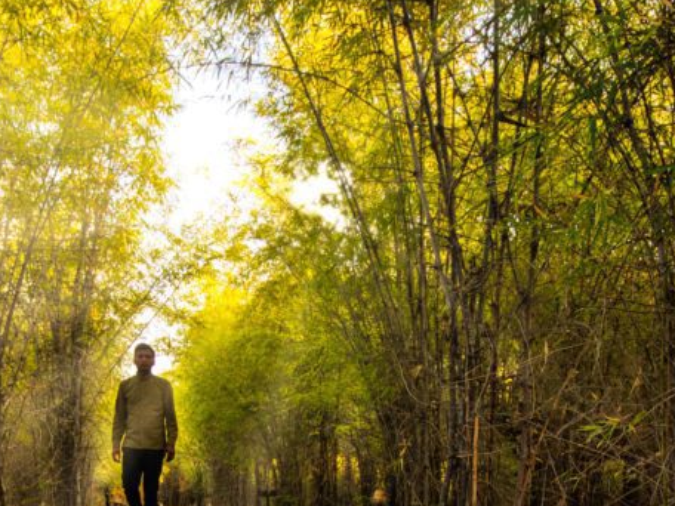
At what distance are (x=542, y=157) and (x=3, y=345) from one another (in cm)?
526

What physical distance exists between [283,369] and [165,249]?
7.59 ft

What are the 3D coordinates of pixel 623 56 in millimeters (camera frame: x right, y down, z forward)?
(1139, -782, 3053)

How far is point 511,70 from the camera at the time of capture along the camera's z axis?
15.2 feet

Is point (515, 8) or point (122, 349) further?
point (122, 349)

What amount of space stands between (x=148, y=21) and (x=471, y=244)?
136 inches

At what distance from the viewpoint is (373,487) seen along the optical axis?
1058 centimetres

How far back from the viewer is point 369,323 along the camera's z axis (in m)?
7.28

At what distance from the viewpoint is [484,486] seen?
15.1 feet

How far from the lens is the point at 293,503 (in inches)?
550

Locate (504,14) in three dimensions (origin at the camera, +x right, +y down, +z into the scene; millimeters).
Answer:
(792, -1137, 3630)

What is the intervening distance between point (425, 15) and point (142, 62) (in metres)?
3.37

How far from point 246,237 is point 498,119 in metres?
6.10

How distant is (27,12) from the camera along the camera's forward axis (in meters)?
5.15

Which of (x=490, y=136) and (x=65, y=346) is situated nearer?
(x=490, y=136)

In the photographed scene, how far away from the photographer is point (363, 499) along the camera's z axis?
11.0 m

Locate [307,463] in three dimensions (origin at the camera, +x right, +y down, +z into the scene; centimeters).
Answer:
(-48, 333, 1319)

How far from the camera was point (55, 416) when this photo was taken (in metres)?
10.4

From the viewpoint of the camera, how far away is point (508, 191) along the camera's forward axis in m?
4.02

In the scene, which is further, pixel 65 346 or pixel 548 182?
pixel 65 346

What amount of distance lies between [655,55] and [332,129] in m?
4.01

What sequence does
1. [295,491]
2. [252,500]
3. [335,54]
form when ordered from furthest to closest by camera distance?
1. [252,500]
2. [295,491]
3. [335,54]

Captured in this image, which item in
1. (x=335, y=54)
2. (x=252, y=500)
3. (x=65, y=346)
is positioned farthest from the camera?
(x=252, y=500)
